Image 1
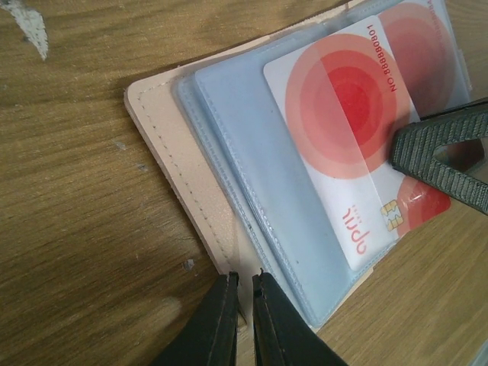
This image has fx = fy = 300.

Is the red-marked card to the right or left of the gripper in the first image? right
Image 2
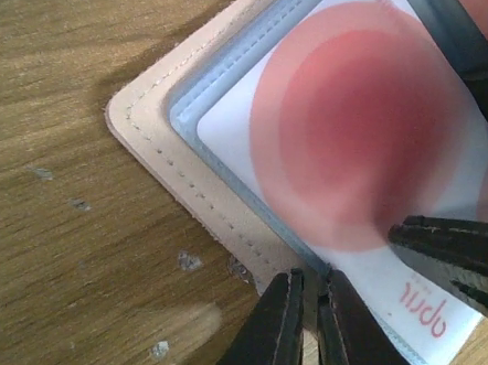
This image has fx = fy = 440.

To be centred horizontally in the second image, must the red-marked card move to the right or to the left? left
